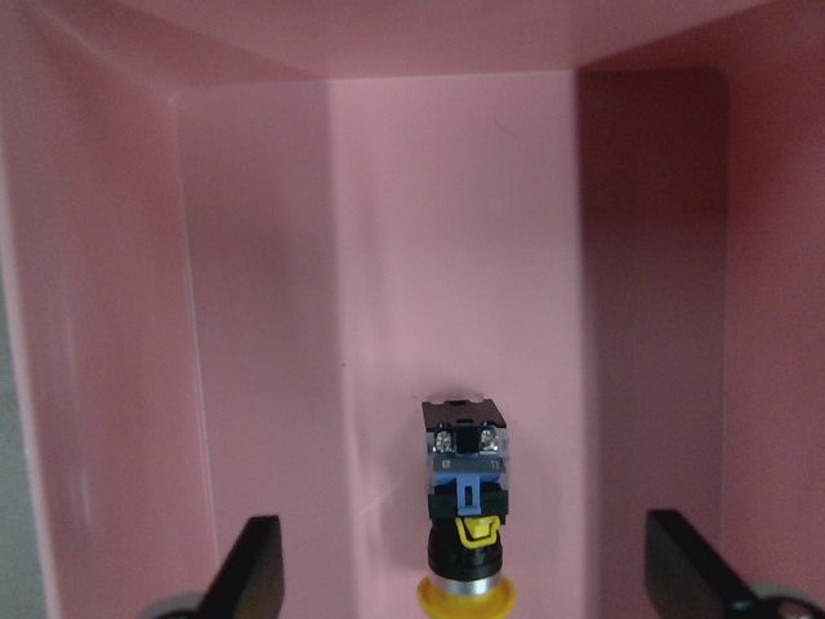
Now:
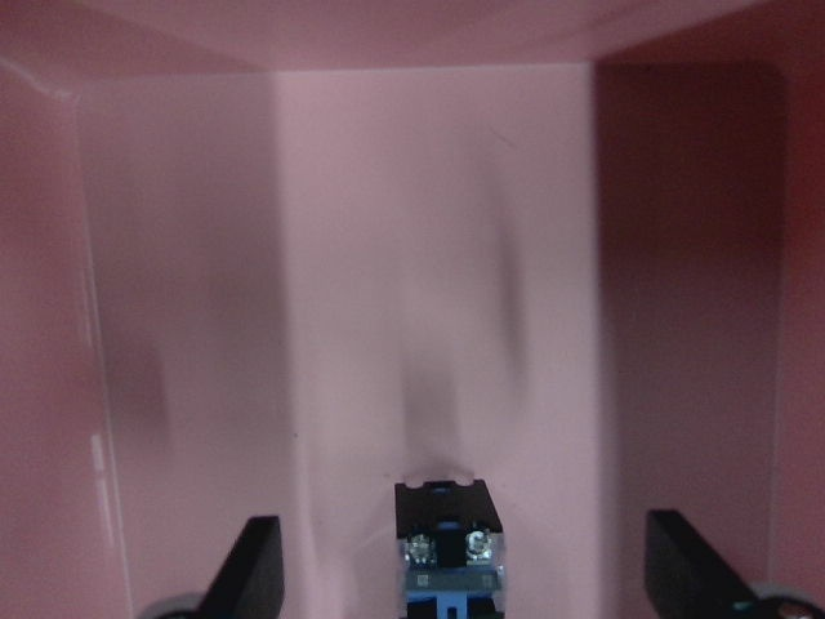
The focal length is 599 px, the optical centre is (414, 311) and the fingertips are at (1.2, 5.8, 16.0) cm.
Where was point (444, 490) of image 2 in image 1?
[461, 405]
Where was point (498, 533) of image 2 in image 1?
[503, 428]
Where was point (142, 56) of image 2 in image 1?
[230, 70]
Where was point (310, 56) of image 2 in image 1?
[355, 68]
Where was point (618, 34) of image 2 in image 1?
[595, 46]
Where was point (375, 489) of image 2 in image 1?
[406, 408]
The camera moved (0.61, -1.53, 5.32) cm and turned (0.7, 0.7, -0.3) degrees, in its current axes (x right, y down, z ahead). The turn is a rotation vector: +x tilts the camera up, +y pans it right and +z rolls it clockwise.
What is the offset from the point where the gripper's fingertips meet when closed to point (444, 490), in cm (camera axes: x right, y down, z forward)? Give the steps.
In image 1: (461, 405)
Lens distortion: small
Corrected for the turn = (461, 405) rotated by (-0.7, -0.7, 0.3) degrees = (453, 413)
Disparity in y = 413 - 490 = -77 px
Pixels from centre = 413 - 311 = 102 px
Depth = (focal length * move down - pixels from centre * move ahead) / disparity = (599 * (-1.53) - 102 * 5.32) / (-77) = (-916.47 - 542.64) / (-77) = -1459.11 / (-77) = 18.9 cm
Right of the camera = (x - centre x) * depth / focal length = (444 - 414) * 18.9 / 599 = 0.9 cm
Down from the camera = (y - centre y) * depth / focal length = (490 - 311) * 18.9 / 599 = 5.6 cm
From the fingertips = (right, down, depth) - fingertips = (0.9, 5.6, 18.9) - (1.2, 5.8, 16.0) = (-0.3, -0.2, 2.9) cm
If I closed now, would that point be between the fingertips? no
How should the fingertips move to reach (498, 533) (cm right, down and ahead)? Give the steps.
In image 1: (503, 428)
Lens distortion: small
Corrected for the turn = (503, 428) rotated by (-0.7, -0.7, 0.3) degrees = (495, 436)
Disparity in y = 436 - 533 = -97 px
Pixels from centre = 436 - 311 = 125 px
Depth = (focal length * move down - pixels from centre * move ahead) / disparity = (599 * (-1.53) - 125 * 5.32) / (-97) = (-916.47 - 665) / (-97) = -1581.47 / (-97) = 16.3 cm
Right of the camera = (x - centre x) * depth / focal length = (498 - 414) * 16.3 / 599 = 2.3 cm
Down from the camera = (y - centre y) * depth / focal length = (533 - 311) * 16.3 / 599 = 6.0 cm
From the fingertips = (right, down, depth) - fingertips = (2.3, 6.0, 16.3) - (1.2, 5.8, 16.0) = (1.1, 0.2, 0.3) cm
If I closed now, would that point be between the fingertips? yes
